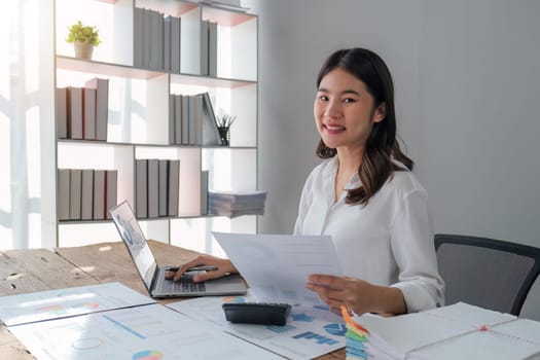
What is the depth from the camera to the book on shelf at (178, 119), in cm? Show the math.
Edge pixels: (177, 95), (178, 144)
Physical span across the view ≈ 27.1 cm
Span in the image = √((178 - 177)² + (144 - 95)²) = 49 px
Focal length ≈ 520 px
Distance from the camera = focal length × physical span / span in the image = 520 × 27.1 / 49 = 287.6 cm
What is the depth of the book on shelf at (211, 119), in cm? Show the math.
Edge pixels: (207, 92), (208, 146)
Physical span across the view ≈ 31.3 cm
Span in the image = √((208 - 207)² + (146 - 92)²) = 54 px
Distance from the camera = focal length × physical span / span in the image = 520 × 31.3 / 54 = 301.4 cm
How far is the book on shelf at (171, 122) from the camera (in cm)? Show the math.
Edge pixels: (171, 94), (171, 144)
Physical span across the view ≈ 27.0 cm
Span in the image = 144 - 94 = 50 px
Distance from the camera = focal length × physical span / span in the image = 520 × 27.0 / 50 = 280.8 cm
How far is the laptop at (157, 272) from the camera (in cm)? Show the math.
Edge pixels: (112, 208), (243, 294)
Physical span across the view ≈ 37.7 cm
Span in the image = √((243 - 112)² + (294 - 208)²) = 157 px
Distance from the camera = focal length × physical span / span in the image = 520 × 37.7 / 157 = 124.9 cm
